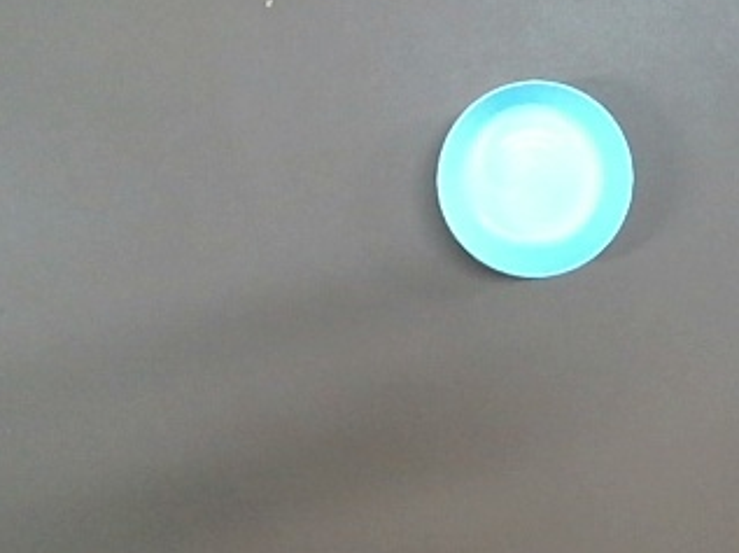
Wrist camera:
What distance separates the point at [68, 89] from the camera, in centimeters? 62.5 cm.
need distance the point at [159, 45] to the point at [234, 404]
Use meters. 0.245 m.
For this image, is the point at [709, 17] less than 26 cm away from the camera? No.
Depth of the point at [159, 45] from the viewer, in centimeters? 61.1 cm.
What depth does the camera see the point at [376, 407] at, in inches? 24.9 in.
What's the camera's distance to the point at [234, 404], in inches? 25.4 in.
